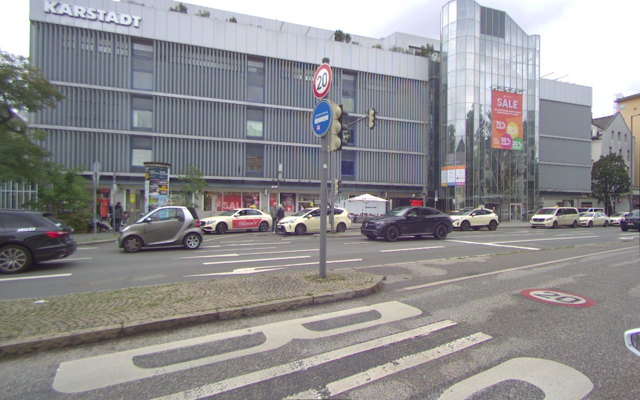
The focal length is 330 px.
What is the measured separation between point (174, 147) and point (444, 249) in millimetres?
31138

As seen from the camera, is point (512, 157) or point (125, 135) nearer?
point (125, 135)

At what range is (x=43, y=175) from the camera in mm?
16784

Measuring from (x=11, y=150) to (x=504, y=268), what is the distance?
20682 mm

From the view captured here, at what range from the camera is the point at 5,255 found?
23.7ft

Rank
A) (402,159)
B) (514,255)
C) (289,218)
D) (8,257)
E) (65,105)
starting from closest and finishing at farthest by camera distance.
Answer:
1. (8,257)
2. (514,255)
3. (289,218)
4. (65,105)
5. (402,159)

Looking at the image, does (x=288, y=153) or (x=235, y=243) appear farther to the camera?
(x=288, y=153)

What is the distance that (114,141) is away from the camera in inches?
1271

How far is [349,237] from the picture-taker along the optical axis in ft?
50.6

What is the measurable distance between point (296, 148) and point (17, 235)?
31.3m

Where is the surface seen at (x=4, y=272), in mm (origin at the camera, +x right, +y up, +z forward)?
(-6910, -1466, 7140)

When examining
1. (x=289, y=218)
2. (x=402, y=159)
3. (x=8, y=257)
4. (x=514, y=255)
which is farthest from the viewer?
(x=402, y=159)

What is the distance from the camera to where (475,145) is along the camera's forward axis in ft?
128

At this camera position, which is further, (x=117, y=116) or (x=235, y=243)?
(x=117, y=116)

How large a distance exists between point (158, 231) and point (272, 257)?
4.79m

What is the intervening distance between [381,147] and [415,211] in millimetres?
25934

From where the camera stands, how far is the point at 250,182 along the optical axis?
36696 millimetres

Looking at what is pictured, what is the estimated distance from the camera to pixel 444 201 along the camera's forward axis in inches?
1576

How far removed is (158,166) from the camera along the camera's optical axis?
66.5 feet

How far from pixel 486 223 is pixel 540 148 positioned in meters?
33.7

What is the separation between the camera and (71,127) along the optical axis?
3073 cm

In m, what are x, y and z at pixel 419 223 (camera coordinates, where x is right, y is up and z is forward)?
(4.61, -0.95, 15.51)

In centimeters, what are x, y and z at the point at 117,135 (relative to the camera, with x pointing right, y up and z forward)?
(-1997, 621, 3190)
